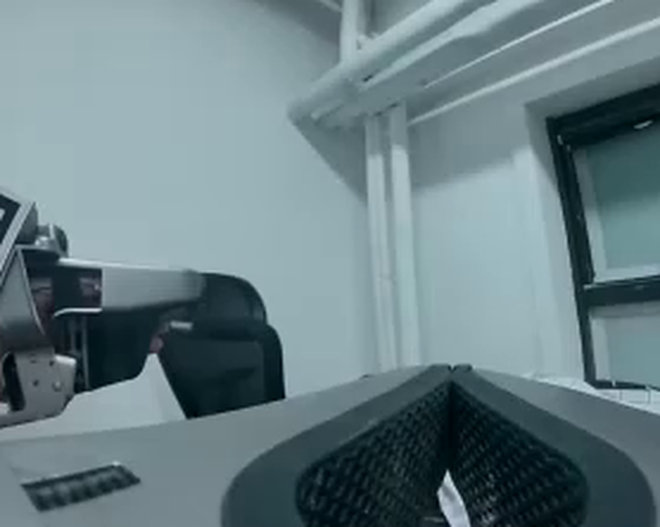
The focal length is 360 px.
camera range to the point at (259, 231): 180.0cm
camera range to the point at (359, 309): 208.1cm
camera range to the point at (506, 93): 134.7cm
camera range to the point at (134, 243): 147.5cm
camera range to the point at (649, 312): 116.1cm
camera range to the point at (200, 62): 164.0cm
